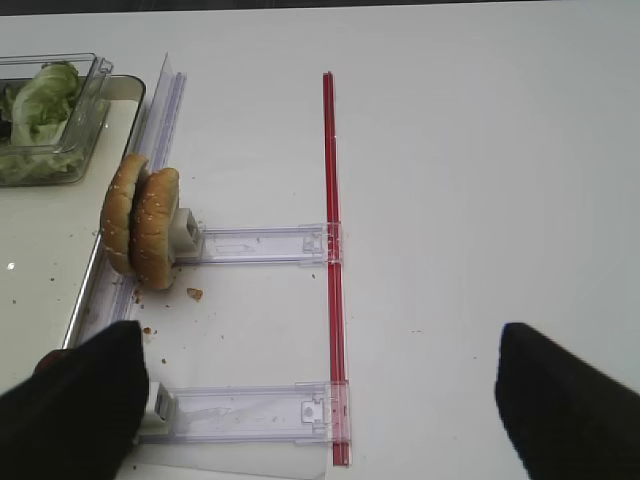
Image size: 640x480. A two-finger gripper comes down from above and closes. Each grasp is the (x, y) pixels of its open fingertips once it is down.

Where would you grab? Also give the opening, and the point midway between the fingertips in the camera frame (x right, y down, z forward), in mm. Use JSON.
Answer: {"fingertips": [[93, 216], [195, 214]], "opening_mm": 72, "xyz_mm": [-127, -7, 350]}

